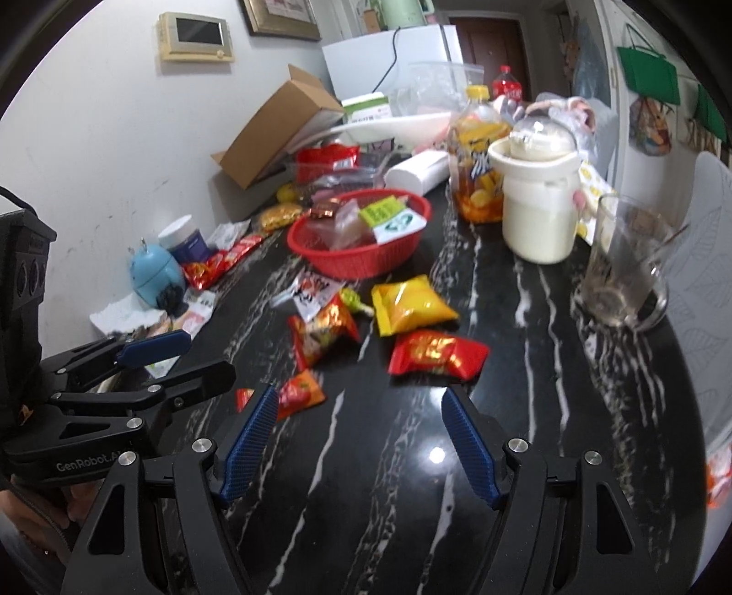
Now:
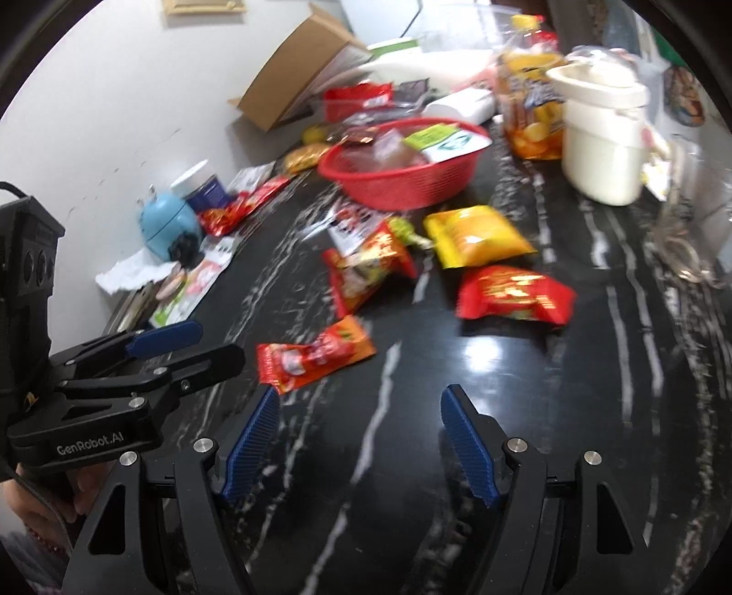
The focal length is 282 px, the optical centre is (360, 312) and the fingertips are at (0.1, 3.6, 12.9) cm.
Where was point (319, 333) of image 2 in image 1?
[284, 383]
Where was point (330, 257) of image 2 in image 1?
[293, 323]
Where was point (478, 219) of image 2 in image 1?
[409, 293]
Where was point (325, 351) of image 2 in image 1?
[288, 397]
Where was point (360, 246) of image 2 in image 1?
[316, 314]
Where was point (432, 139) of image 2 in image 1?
[382, 216]
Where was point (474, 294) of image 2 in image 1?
[401, 355]
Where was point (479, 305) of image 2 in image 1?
[404, 363]
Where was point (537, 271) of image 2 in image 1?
[460, 332]
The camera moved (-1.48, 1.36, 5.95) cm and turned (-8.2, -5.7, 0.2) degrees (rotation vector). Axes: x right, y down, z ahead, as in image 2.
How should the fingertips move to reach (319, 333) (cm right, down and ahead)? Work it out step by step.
Match in image 1: (284, 383)
Lens distortion: small
Without the rotation = (284, 383) rotated by (8.2, 5.7, -0.2) degrees = (315, 340)
Shift in y = 340 - 333 = 7 px, too small to triangulate
Depth by eye: about 20.6 cm
Right of the camera = (x - centre x) * depth / focal length = (319 - 360) * 20.6 / 282 = -3.0 cm
Down from the camera = (y - centre y) * depth / focal length = (333 - 312) * 20.6 / 282 = 1.5 cm
From the fingertips = (right, down, depth) - fingertips = (-3.0, 1.5, 20.6) - (0.1, 3.6, 12.9) = (-3.1, -2.1, 7.7) cm
If I closed now, would that point be between the fingertips? no
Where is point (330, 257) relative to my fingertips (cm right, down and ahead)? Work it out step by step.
Match in image 1: (293, 323)
Lens distortion: small
Without the rotation = (293, 323) rotated by (8.2, 5.7, -0.2) degrees = (322, 283)
Shift in y = 283 - 257 = 26 px
Pixels from centre = 283 - 312 = -29 px
Depth = (focal length * move down - pixels from centre * move ahead) / shift = (282 * 1.36 - (-29) * 5.95) / 26 = (383.52 - (-172.55)) / 26 = 556.07 / 26 = 21.4 cm
Right of the camera = (x - centre x) * depth / focal length = (330 - 360) * 21.4 / 282 = -2.3 cm
Down from the camera = (y - centre y) * depth / focal length = (257 - 312) * 21.4 / 282 = -4.2 cm
From the fingertips = (right, down, depth) - fingertips = (-2.3, -4.2, 21.4) - (0.1, 3.6, 12.9) = (-2.4, -7.8, 8.5) cm
If I closed now, would that point be between the fingertips? no
